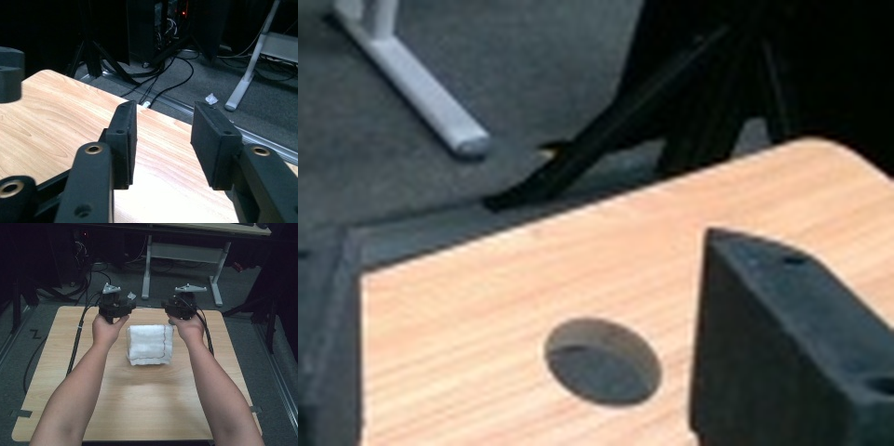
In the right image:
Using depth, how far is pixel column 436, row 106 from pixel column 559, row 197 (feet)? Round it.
1 ft
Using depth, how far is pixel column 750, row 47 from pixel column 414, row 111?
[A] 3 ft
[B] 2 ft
[B] 2 ft
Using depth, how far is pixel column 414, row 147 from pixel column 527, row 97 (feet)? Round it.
1 ft
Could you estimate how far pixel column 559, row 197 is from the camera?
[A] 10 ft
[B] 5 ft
[B] 5 ft
